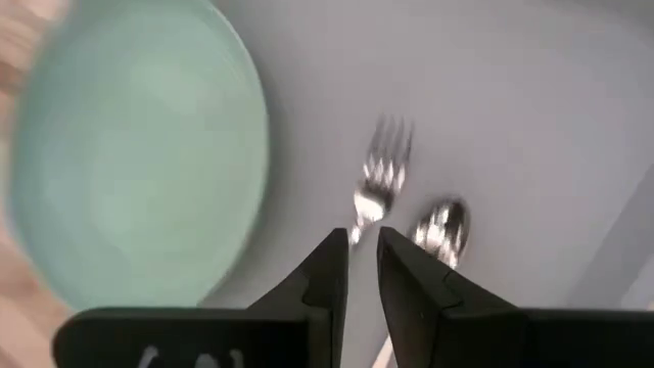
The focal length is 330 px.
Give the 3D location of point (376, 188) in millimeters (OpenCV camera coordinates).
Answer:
(29, 0, 211)

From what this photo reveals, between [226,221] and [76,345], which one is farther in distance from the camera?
[226,221]

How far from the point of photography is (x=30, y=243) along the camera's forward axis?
0.862 feet

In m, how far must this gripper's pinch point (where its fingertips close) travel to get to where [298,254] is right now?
0.125

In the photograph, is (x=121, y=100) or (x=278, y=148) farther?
(x=121, y=100)

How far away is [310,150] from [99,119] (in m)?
0.191

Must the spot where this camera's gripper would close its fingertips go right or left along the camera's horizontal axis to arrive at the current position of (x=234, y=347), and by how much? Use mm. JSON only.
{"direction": "left", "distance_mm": 21}

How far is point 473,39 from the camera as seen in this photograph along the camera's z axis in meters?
0.195

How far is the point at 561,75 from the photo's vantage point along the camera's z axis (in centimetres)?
18.1

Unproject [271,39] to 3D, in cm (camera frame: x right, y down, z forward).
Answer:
(-4.3, -10.6, 23.5)

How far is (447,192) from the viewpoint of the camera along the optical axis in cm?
19.9

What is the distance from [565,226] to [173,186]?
263 mm

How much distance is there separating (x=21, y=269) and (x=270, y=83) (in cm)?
30.9

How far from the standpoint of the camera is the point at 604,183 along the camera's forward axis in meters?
0.175

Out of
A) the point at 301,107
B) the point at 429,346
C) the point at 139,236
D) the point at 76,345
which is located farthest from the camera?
the point at 139,236

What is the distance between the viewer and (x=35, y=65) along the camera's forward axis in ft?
0.887

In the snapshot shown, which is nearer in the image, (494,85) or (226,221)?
(494,85)

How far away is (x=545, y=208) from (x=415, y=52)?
0.118 m

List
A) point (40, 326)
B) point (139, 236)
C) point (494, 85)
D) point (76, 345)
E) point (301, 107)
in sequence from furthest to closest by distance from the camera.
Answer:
point (40, 326)
point (139, 236)
point (301, 107)
point (494, 85)
point (76, 345)

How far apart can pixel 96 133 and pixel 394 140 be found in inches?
9.80

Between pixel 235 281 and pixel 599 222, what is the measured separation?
227 mm

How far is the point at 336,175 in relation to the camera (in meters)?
0.220

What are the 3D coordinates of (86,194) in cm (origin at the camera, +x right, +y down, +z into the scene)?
(-20.7, 0.6, 27.8)

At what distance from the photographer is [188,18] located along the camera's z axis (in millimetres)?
240

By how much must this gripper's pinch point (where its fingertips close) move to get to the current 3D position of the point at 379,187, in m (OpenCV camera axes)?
(0.020, -0.019, 0.101)

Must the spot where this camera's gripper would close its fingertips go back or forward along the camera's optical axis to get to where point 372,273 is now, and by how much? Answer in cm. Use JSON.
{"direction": "forward", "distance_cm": 10.2}

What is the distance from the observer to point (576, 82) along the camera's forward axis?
179 millimetres
